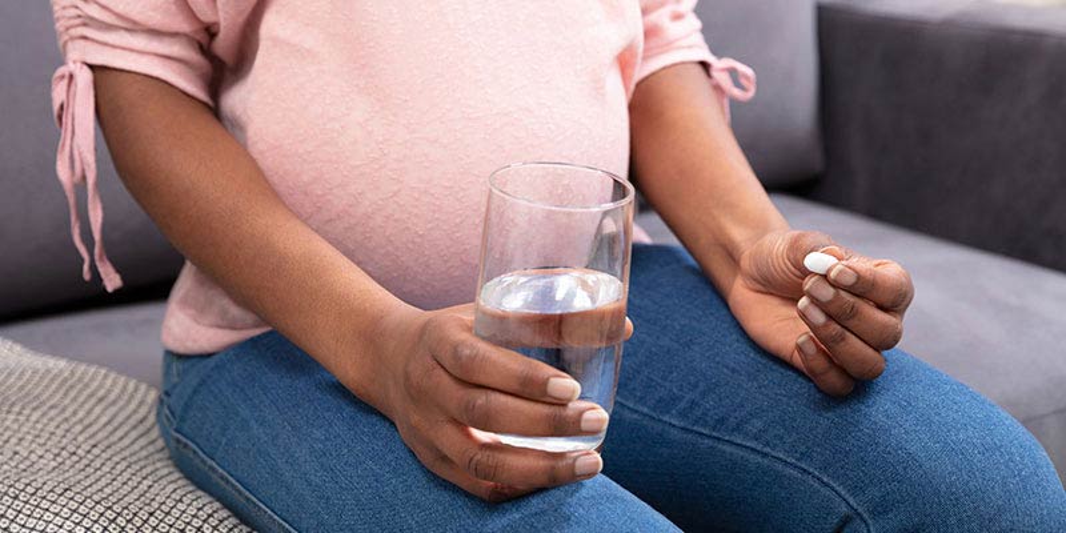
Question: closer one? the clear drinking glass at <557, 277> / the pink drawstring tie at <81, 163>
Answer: the clear drinking glass

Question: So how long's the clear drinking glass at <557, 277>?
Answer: around 13.7 cm

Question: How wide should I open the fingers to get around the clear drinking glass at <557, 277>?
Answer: around 7.2 cm

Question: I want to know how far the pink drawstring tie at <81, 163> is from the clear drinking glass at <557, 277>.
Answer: around 39.4 cm

